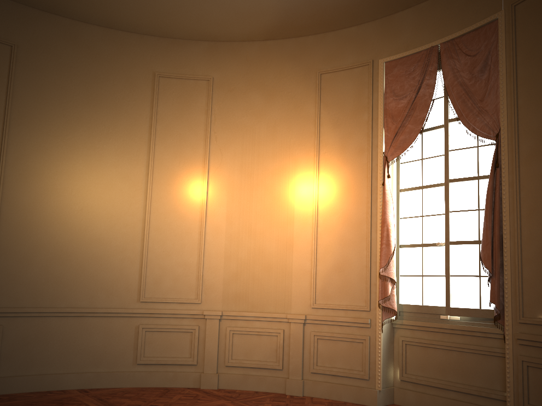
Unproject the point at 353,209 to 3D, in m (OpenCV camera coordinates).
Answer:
(0.92, 0.07, 5.39)

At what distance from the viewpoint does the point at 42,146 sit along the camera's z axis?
5610 mm

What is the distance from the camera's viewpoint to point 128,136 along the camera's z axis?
236 inches

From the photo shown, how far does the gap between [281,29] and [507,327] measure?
4143 mm

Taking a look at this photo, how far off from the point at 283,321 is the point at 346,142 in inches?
85.9

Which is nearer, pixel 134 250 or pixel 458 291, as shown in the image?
pixel 458 291

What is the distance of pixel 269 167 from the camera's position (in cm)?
591

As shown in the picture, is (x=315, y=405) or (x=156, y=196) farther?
(x=156, y=196)

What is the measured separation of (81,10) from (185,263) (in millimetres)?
3132

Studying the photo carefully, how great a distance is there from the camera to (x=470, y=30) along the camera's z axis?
15.5 feet

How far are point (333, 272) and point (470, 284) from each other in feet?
4.86

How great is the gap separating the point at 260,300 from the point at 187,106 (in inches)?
101

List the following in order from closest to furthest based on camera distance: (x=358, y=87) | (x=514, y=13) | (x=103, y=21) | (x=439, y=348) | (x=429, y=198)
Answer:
(x=514, y=13) → (x=439, y=348) → (x=429, y=198) → (x=358, y=87) → (x=103, y=21)

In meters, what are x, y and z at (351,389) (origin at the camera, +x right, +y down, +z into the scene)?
(0.85, 1.98, 5.03)

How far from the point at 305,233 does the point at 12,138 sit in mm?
3384

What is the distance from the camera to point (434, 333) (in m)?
4.78

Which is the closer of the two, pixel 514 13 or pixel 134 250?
pixel 514 13

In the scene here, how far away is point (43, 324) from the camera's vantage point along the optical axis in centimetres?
536

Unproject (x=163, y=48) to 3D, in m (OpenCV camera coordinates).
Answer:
(-1.35, -1.93, 6.24)

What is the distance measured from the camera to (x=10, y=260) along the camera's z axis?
529cm

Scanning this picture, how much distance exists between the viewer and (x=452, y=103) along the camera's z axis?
4.80 metres

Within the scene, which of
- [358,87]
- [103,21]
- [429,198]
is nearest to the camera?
[429,198]

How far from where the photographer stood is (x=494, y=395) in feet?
13.8
